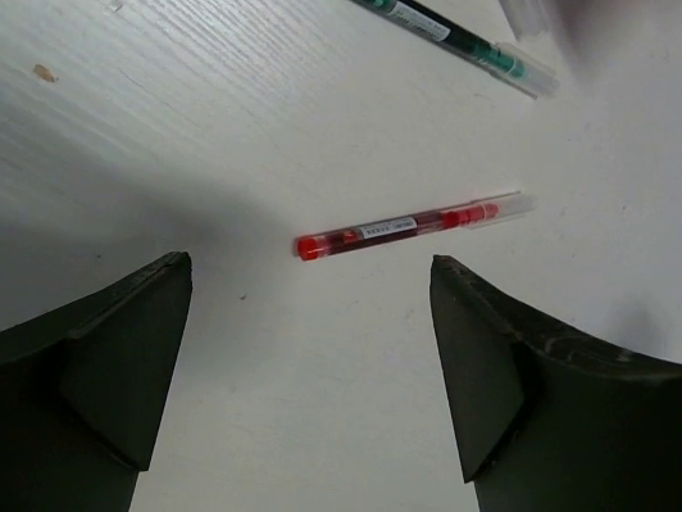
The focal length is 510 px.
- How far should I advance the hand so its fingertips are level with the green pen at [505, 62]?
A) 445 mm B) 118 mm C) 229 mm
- B
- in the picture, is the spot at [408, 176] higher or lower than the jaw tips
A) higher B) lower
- A
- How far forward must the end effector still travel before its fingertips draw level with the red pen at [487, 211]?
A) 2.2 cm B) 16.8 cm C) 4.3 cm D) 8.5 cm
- D
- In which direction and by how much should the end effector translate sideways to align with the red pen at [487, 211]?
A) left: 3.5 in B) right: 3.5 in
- B
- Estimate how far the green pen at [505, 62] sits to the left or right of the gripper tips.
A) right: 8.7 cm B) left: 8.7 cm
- A
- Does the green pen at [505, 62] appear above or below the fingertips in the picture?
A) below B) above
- B
